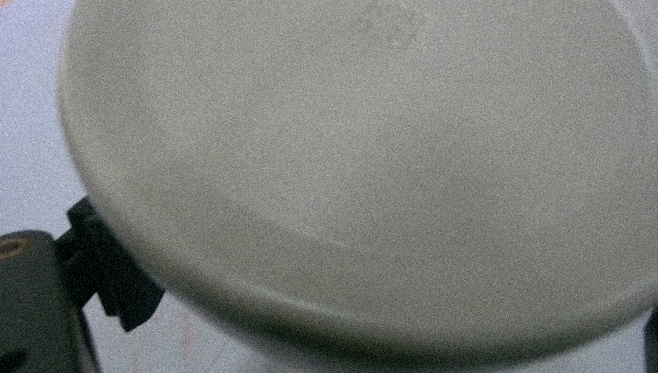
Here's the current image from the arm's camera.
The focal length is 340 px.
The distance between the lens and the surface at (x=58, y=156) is 202 millimeters.
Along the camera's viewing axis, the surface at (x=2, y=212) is 183 millimeters out.
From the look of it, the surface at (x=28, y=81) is 227 millimeters from the camera.
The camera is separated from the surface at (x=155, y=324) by 163 millimeters.
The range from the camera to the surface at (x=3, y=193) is 188 millimeters.
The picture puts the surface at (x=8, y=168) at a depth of 196 millimeters.
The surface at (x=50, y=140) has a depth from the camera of 207 millimeters.
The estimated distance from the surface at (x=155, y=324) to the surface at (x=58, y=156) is 123 millimeters.
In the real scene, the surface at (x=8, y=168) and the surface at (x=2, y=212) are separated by 29 millimeters, point to point.
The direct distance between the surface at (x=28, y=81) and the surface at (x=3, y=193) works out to 87 millimeters.
